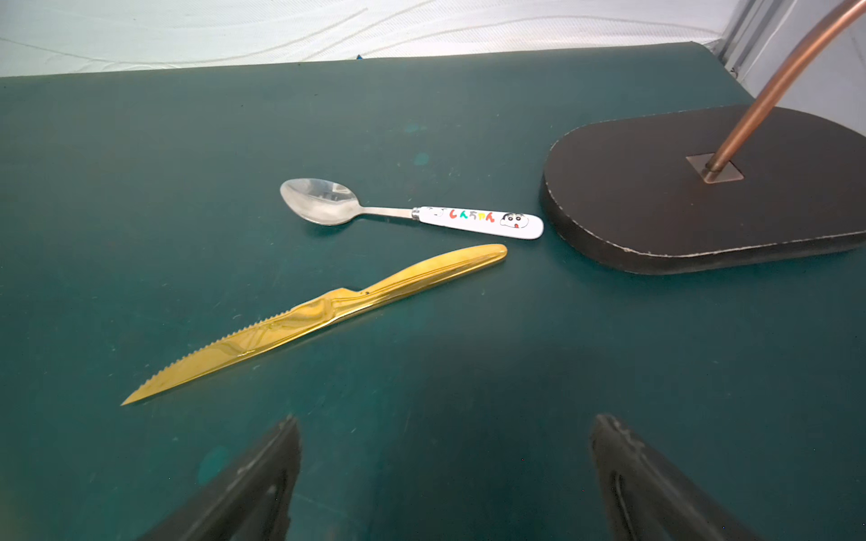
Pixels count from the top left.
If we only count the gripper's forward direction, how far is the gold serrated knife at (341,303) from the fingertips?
99 mm
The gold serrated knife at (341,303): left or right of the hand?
left
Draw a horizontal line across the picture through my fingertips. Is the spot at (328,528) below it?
yes
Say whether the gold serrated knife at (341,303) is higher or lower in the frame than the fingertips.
higher
